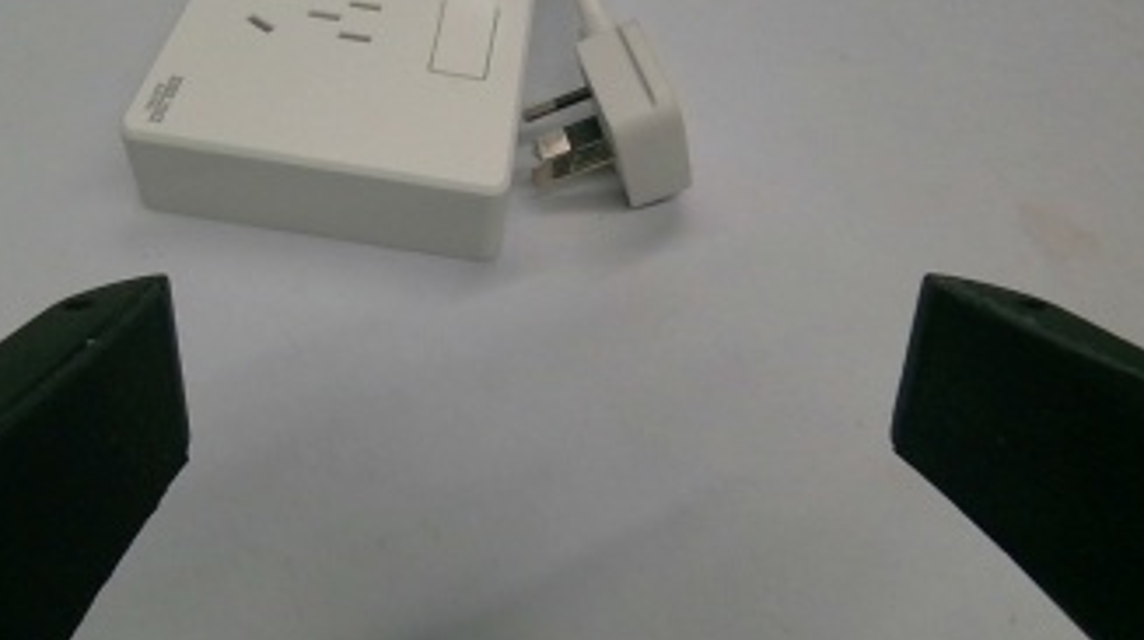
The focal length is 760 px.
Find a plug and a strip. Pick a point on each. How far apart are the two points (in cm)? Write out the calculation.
Plug: pixel (631, 117), depth ≈ 16.9 cm
Strip: pixel (344, 50), depth ≈ 18.3 cm
Offset in the image plane ≈ 6.9 cm
Depth offset = 18.3 - 16.9 = 1.4 cm
Total distance = √(offset in the image plane² + depth offset²) = √(6.9² + 1.4²) = 7.0 cm
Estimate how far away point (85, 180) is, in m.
0.184
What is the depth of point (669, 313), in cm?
17.8
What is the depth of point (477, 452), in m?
0.156
